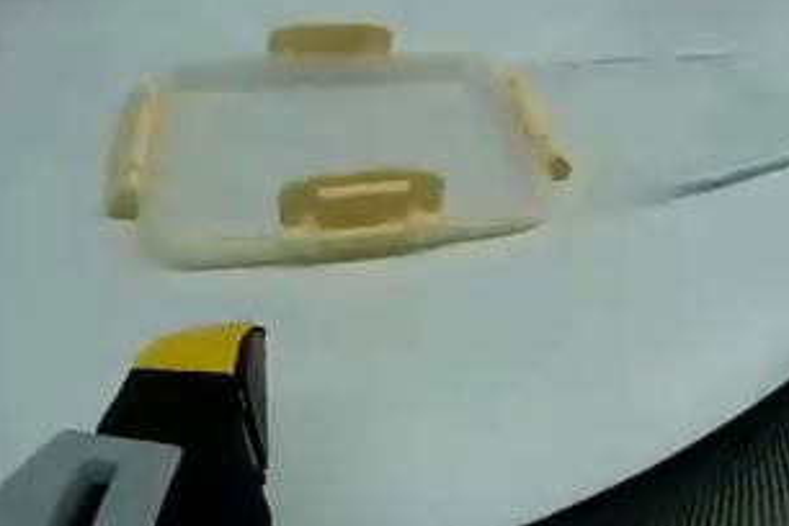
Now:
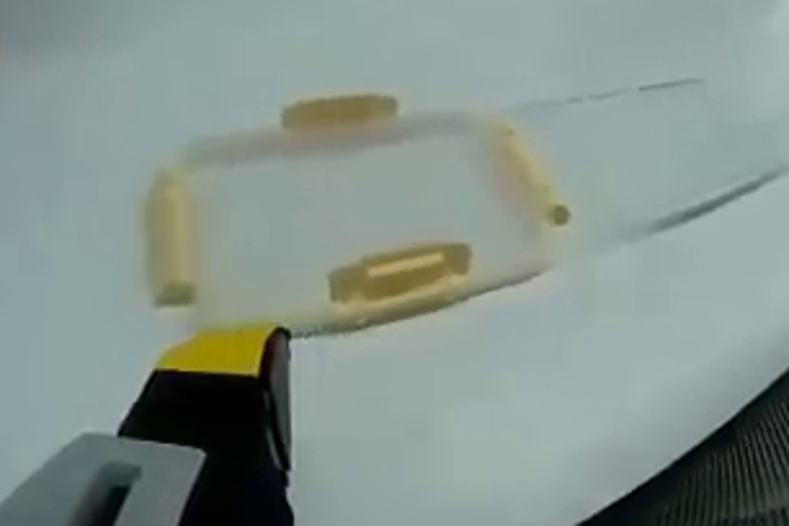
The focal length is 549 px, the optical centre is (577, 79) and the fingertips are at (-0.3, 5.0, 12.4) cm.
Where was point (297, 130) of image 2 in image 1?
[283, 57]
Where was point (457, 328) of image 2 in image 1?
[433, 276]
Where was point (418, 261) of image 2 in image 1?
[379, 187]
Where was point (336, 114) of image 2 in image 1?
[326, 44]
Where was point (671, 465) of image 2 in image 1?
[676, 456]
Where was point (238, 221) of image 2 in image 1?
[207, 143]
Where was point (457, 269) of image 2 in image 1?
[427, 203]
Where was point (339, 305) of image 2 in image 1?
[289, 230]
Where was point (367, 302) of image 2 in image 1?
[321, 230]
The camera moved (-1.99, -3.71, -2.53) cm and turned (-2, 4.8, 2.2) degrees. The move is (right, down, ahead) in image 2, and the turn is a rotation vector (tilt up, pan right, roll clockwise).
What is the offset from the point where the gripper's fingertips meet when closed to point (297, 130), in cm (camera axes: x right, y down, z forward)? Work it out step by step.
In image 1: (283, 57)
Lens distortion: too large to triangulate
Depth by eye ≈ 25.0 cm
Right of the camera ≈ -14.1 cm
Down from the camera ≈ 2.6 cm
Offset = (right, down, depth) − fingertips = (-14.1, 2.6, 25.0) − (-0.3, 5.0, 12.4) = (-13.8, -2.4, 12.6) cm
Would closing now pinch that exact spot? no
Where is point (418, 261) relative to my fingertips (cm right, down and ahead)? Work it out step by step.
In image 1: (379, 187)
Lens distortion: noticeable, but triangulation still works here
Without the rotation = (379, 187) rotated by (2, -4.8, -2.2) degrees = (331, 179)
Parallax in x = 331 − 418 = -87 px
Pixels from centre = 331 − 577 = -246 px
Depth = (focal length × move right − pixels from centre × move ahead) / parallax = (549 × (-1.99) − (-246) × (-2.53)) / (-87) = (-1092.51 − 622.38) / (-87) = -1714.89 / (-87) = 19.7 cm
Right of the camera ≈ -6.1 cm
Down from the camera ≈ 7.0 cm
Offset = (right, down, depth) − fingertips = (-6.1, 7.0, 19.7) − (-0.3, 5.0, 12.4) = (-5.8, 2.0, 7.3) cm
Would closing now pinch that exact spot? no
